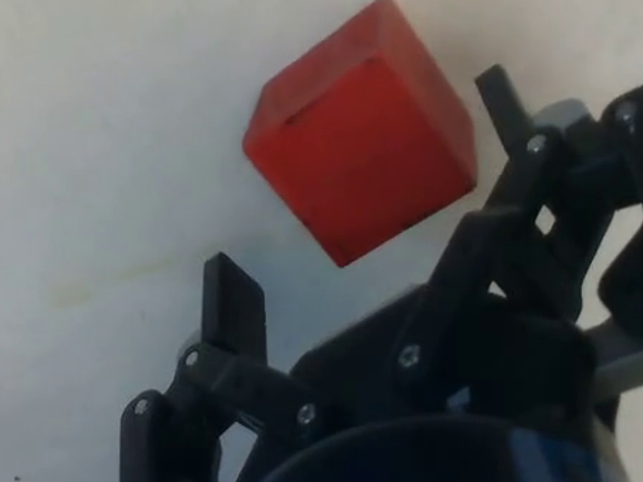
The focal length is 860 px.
Question: Please check if the red cube at pixel (x=359, y=135)'s width goes beyond 3 centimetres. Write 1 for yes and 0 for no.
Answer: 1

Question: How much distance separates the camera from the red cube at pixel (x=359, y=135)?
Answer: Around 23.6 centimetres.

